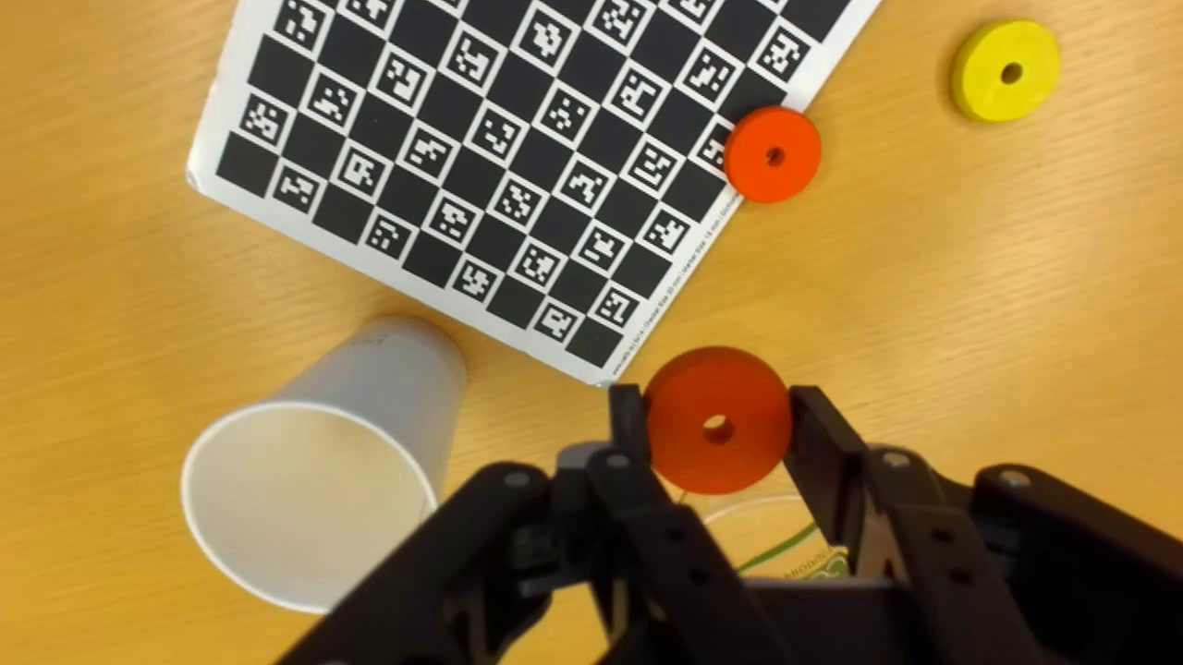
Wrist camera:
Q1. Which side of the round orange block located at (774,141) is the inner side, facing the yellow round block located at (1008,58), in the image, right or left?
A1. right

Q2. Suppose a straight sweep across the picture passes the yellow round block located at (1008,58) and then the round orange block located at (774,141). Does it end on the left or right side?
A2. left

